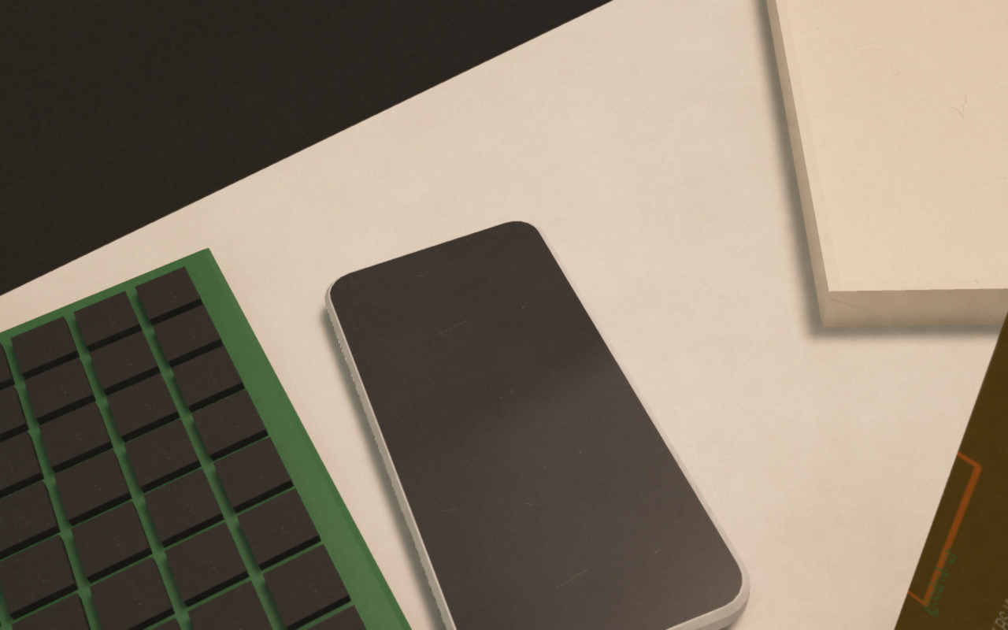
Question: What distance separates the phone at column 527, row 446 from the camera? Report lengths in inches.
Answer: approximately 11.8in

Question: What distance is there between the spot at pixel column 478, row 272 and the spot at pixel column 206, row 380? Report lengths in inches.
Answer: approximately 3.4in

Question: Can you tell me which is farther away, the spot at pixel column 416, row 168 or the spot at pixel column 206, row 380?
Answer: the spot at pixel column 416, row 168

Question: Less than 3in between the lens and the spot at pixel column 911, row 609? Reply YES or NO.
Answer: NO

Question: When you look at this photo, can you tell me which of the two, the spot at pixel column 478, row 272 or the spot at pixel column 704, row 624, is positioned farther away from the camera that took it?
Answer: the spot at pixel column 478, row 272

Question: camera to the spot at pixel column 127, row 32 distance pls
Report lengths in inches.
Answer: approximately 19.2in

